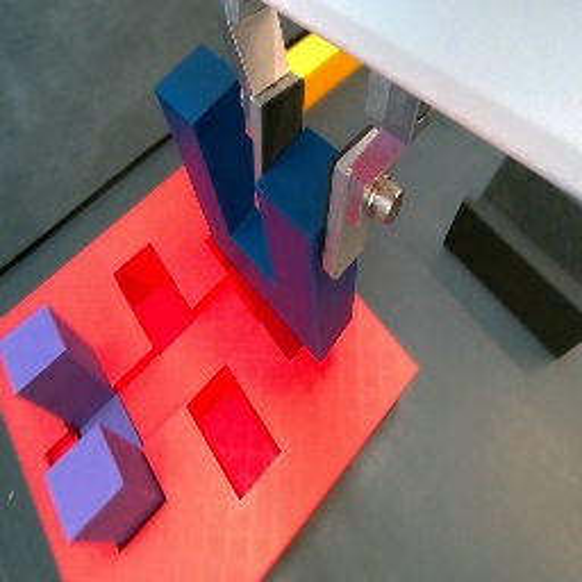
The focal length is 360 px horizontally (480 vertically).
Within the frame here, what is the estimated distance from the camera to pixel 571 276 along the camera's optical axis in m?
0.316

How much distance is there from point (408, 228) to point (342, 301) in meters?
0.196

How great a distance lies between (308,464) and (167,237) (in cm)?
17.3

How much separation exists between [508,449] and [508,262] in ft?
0.367

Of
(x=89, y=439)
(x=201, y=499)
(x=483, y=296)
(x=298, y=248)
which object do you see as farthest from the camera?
(x=483, y=296)

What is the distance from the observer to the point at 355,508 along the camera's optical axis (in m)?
0.263

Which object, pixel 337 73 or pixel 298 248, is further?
pixel 337 73

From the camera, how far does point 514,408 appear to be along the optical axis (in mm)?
284

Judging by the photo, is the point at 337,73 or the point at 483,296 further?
the point at 337,73

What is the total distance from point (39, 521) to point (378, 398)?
0.263 metres

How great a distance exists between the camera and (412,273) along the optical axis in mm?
332

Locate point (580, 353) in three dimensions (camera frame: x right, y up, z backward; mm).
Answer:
(251, -38, -298)

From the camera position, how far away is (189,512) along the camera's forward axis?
0.217 meters

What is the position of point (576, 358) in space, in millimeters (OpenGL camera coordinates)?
(246, -41, -297)

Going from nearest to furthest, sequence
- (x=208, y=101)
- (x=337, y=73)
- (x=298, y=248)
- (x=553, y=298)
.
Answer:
(x=298, y=248) < (x=208, y=101) < (x=553, y=298) < (x=337, y=73)

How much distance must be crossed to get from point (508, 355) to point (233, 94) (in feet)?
0.905

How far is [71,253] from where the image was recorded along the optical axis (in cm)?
35.5

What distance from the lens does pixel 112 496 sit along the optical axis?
0.562 feet

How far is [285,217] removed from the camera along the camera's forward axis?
132 mm

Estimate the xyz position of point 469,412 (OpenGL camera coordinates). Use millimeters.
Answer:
(149, -72, -284)

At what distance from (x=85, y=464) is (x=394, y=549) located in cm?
20.7

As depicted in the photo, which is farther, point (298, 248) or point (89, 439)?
point (89, 439)

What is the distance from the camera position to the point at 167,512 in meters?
0.218
